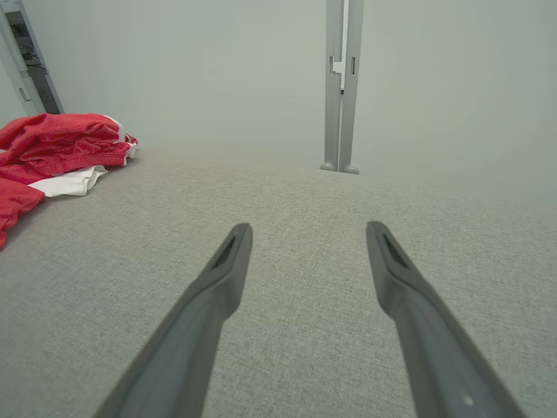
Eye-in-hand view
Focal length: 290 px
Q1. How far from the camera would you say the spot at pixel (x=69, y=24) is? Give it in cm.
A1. approx. 89 cm

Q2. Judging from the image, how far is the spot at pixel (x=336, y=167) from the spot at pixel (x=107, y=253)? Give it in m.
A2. approx. 0.62 m

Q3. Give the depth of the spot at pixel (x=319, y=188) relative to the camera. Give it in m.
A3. approx. 0.39 m

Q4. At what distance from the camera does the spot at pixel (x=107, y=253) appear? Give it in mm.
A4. approx. 299 mm

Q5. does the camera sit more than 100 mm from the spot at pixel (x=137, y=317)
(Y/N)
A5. Y

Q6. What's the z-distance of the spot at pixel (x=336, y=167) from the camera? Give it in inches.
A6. approx. 31 in

